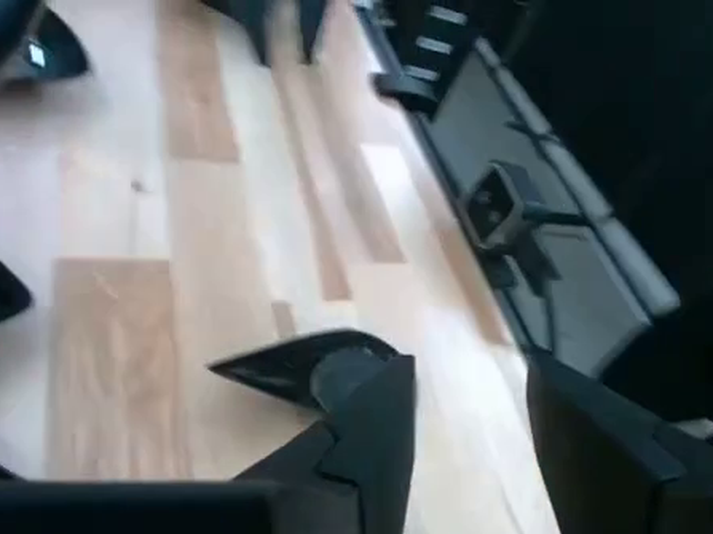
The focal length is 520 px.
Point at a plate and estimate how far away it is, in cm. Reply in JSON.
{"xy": [305, 370], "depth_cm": 22.8}
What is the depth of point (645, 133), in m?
2.051
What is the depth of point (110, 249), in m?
0.238
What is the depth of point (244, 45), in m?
0.389
